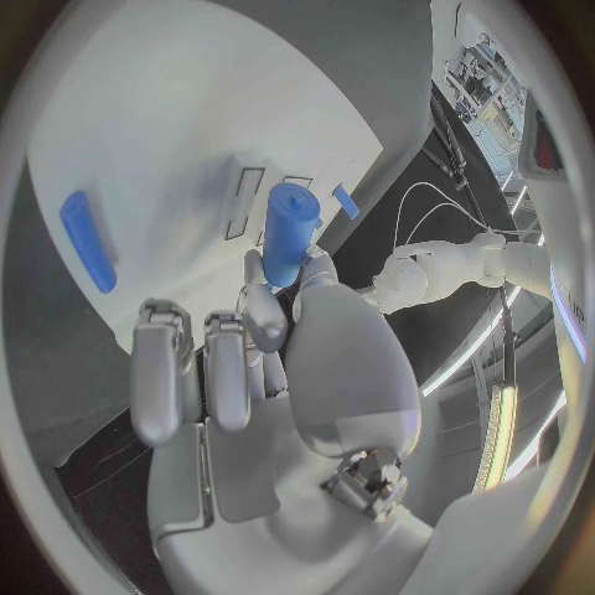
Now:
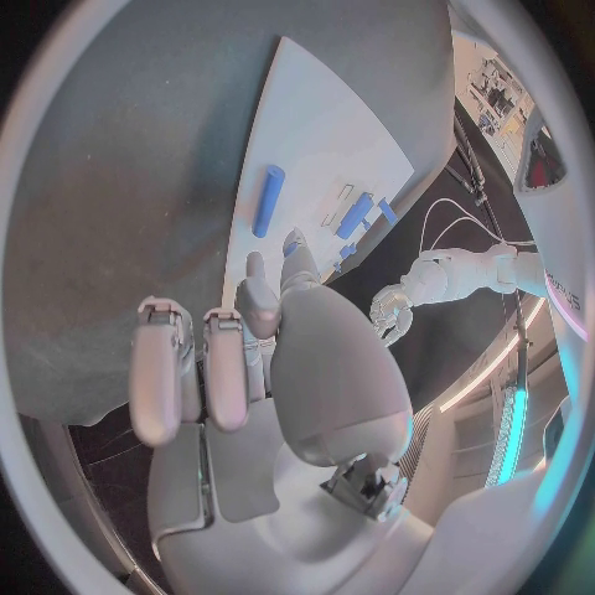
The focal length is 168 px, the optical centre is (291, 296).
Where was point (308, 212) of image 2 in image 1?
[196, 231]
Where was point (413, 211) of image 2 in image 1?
[385, 200]
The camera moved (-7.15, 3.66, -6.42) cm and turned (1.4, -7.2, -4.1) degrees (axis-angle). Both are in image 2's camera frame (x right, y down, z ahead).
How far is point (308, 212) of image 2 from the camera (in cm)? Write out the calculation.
Same point in image 1: (196, 231)
Lens distortion: too large to triangulate
Estimated depth ≈ 18.1 cm
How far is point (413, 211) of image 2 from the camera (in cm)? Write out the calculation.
Same point in image 1: (385, 200)
Lens distortion: too large to triangulate
Estimated depth ≈ 59.3 cm
